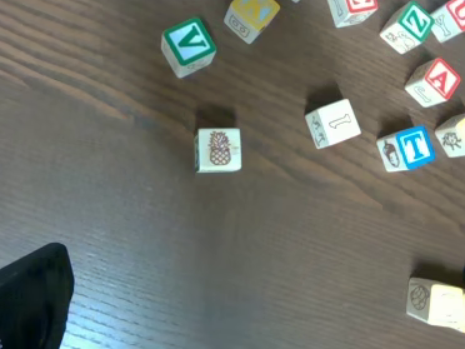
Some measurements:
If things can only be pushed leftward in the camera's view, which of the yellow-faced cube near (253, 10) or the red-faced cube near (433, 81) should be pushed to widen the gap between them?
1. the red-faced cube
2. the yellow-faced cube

2

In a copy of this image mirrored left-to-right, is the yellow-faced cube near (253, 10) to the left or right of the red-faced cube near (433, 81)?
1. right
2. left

1

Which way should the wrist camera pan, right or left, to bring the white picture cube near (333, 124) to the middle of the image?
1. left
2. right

2

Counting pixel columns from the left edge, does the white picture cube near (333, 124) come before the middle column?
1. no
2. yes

1

